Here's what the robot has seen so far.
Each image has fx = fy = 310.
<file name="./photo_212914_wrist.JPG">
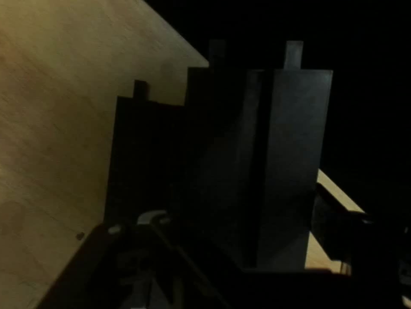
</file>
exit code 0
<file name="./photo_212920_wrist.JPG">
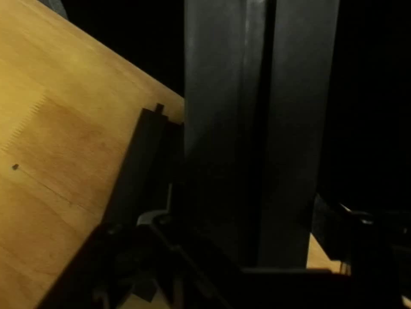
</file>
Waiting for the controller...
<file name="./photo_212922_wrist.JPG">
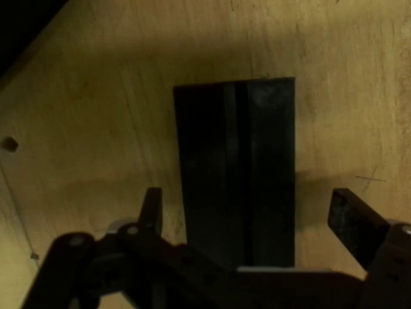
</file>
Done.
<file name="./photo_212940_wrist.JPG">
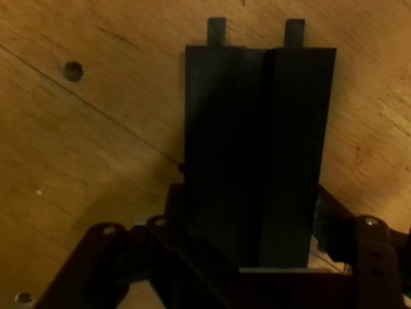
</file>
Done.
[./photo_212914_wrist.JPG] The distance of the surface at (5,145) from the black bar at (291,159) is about 171mm.
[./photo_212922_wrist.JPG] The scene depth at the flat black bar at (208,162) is 171mm.
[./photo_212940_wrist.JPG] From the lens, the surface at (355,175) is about 166mm away.
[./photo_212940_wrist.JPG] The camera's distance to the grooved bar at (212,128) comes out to 143mm.
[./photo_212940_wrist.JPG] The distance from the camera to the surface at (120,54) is 142mm.
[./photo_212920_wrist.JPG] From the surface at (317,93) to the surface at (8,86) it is 288mm.
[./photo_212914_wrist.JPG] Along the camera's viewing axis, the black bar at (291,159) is 145mm out.
